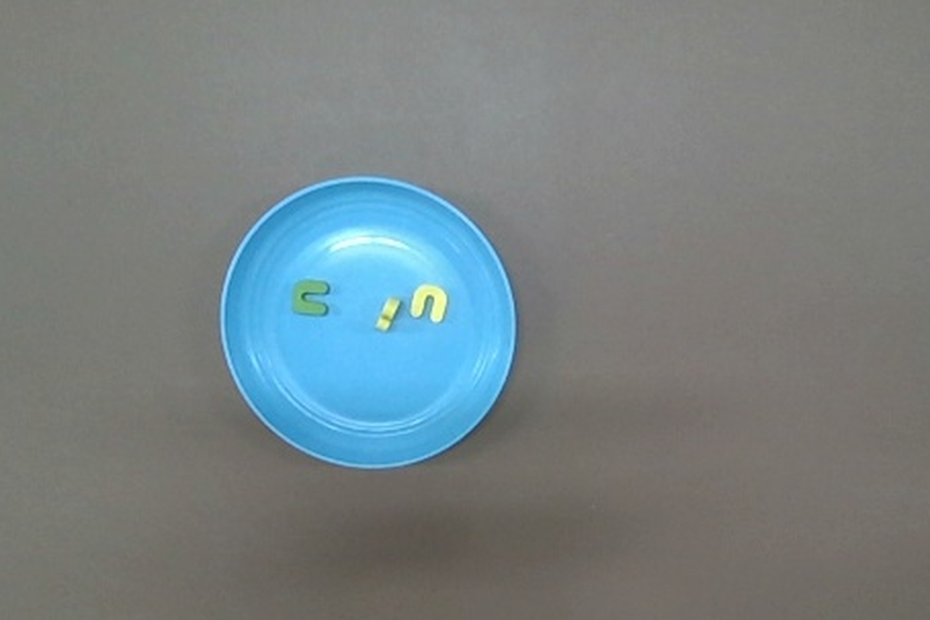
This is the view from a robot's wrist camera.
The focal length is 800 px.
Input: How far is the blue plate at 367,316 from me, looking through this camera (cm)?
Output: about 55.3 cm
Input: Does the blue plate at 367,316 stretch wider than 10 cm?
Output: yes
